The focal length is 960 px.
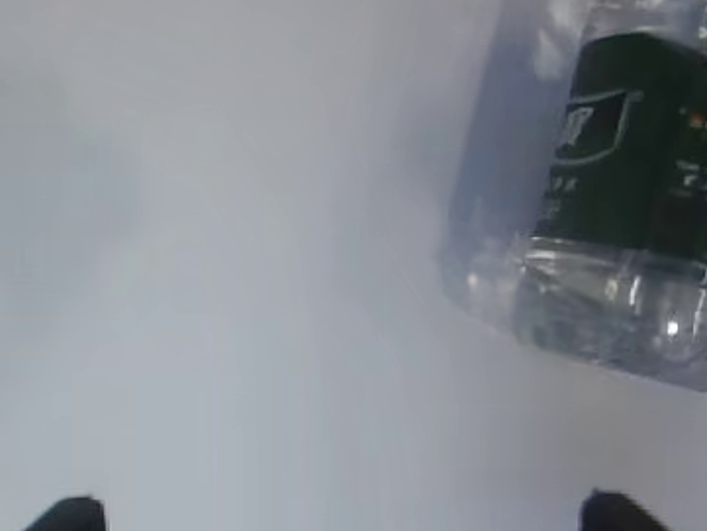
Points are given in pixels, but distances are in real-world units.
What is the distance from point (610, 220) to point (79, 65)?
16.2 centimetres

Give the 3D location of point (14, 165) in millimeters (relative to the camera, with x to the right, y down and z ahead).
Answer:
(-102, -30, 291)

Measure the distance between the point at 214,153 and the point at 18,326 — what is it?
79mm

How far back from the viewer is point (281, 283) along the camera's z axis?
29.2 cm

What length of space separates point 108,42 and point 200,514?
0.478 ft

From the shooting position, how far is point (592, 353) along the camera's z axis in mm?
249

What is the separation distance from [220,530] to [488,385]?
0.093m

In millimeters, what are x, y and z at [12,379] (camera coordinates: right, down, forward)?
(-103, 34, 289)

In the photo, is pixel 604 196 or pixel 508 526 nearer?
pixel 604 196

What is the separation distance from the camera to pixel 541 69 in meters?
0.297

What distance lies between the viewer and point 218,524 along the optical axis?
29.0 centimetres

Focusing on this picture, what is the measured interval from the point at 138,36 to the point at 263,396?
115 millimetres

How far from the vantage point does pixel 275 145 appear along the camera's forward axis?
0.964 feet

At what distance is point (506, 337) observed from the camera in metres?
0.294

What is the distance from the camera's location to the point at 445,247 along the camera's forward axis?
0.966ft

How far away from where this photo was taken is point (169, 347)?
29.1cm

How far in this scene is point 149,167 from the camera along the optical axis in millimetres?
292

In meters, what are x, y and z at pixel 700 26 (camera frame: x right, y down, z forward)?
(0.085, -0.058, 0.244)

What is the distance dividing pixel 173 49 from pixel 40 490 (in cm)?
14.0

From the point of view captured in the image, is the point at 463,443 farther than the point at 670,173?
Yes

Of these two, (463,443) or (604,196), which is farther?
(463,443)
